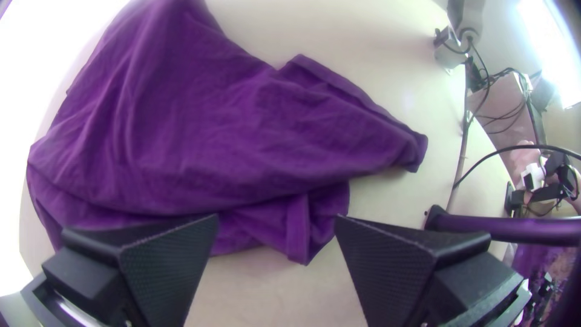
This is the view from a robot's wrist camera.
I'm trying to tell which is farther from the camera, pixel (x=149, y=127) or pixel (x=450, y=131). pixel (x=450, y=131)
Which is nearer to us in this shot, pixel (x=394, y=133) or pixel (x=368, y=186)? pixel (x=394, y=133)
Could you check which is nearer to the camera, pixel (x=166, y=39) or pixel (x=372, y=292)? pixel (x=372, y=292)
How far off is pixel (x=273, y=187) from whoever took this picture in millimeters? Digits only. 196
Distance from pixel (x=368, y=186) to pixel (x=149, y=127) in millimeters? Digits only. 266
